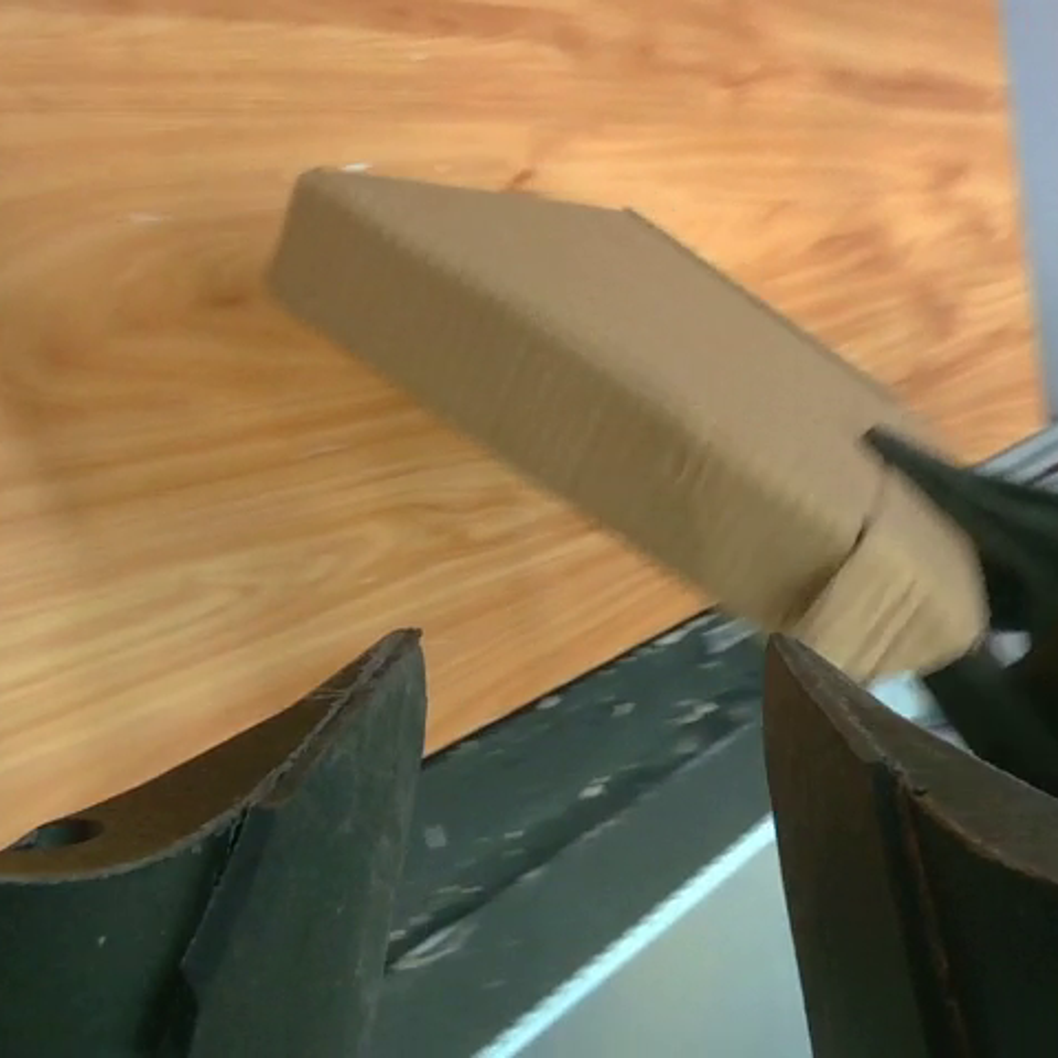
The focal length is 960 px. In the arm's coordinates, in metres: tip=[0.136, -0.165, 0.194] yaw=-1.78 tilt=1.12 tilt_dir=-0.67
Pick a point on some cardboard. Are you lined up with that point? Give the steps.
Cardboard: at (567, 336)
Where the gripper would land, going straight down: (165, 609)
Error right in the image ≈ 0.019 m
Error up in the image ≈ 0.058 m
Image right, in the arm's axes = (cos(yaw), sin(yaw)) = (cos(-1.78), sin(-1.78)) = (-0.208, -0.978)
Image up, in the arm's axes = (-sin(yaw), cos(yaw)) = (0.978, -0.208)
Move = error right × image right + error up × image up = 0.019 × (-0.208, -0.978) + 0.058 × (0.978, -0.208) = (0.053, -0.031) m
New position = tip + move = (0.136, -0.165) + (0.053, -0.031) = (0.189, -0.196) m
Distance to move = √(0.053² + (-0.031)²) = 0.061 m
Lined up (within 0.02 m)? 0.061 ≥ 0.02, so no
